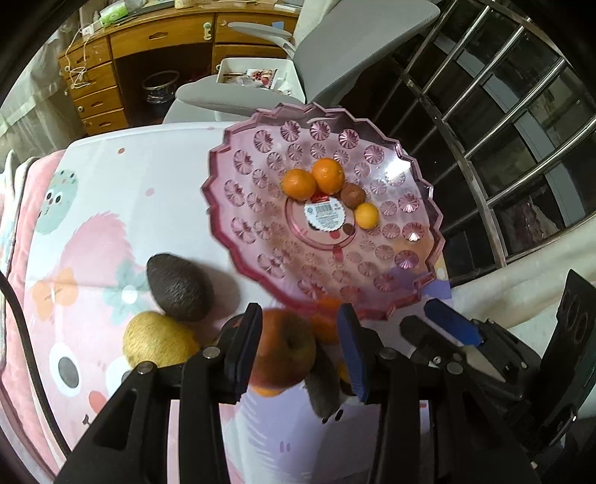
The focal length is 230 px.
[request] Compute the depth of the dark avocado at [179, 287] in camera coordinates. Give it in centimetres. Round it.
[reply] ~17 cm
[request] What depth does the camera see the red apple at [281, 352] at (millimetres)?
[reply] ~141 mm
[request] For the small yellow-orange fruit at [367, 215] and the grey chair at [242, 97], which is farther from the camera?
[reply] the grey chair
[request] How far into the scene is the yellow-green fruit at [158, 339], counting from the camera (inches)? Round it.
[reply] ~6 in
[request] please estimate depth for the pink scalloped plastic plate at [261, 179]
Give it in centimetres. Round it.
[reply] ~26 cm
